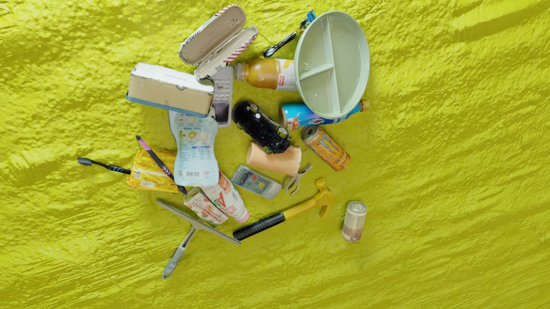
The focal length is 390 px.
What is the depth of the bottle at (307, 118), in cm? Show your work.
Endpoints: (278, 113), (368, 109)
True size ≈ 21.5 cm
Apparent size = sqrt((368 - 278)^2 + (113 - 109)^2) = 90 px
Depth = focal length * true size / apparent size = 390 * 21.5 / 90 = 93.2 cm
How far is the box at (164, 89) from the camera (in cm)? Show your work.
Endpoints: (129, 79), (213, 98)
True size ≈ 17.7 cm
Apparent size = sqrt((213 - 129)^2 + (98 - 79)^2) = 86 px
Depth = focal length * true size / apparent size = 390 * 17.7 / 86 = 80.3 cm
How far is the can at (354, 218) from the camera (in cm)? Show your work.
Endpoints: (358, 201), (349, 241)
True size ≈ 12.3 cm
Apparent size = sqrt((358 - 349)^2 + (241 - 201)^2) = 41 px
Depth = focal length * true size / apparent size = 390 * 12.3 / 41 = 117.0 cm
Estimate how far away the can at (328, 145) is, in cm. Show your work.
Endpoints: (305, 127), (346, 167)
True size ≈ 14.8 cm
Apparent size = sqrt((346 - 305)^2 + (167 - 127)^2) = 57 px
Depth = focal length * true size / apparent size = 390 * 14.8 / 57 = 101.3 cm
